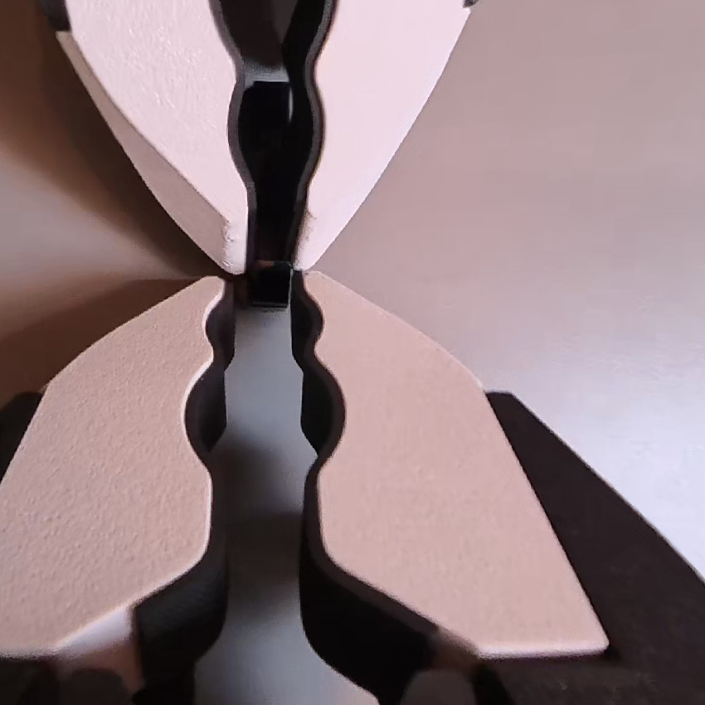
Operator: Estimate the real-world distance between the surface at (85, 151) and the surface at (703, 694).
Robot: About 5.5 inches
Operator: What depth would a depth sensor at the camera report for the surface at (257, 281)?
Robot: About 5.5 inches
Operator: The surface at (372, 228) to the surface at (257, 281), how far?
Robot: About 1.3 inches
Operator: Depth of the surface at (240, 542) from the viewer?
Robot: About 5.7 inches
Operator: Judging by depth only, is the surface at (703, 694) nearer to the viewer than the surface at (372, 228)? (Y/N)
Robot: Y
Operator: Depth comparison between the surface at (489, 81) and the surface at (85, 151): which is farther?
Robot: The surface at (489, 81)
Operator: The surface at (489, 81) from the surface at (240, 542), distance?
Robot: About 4.8 inches
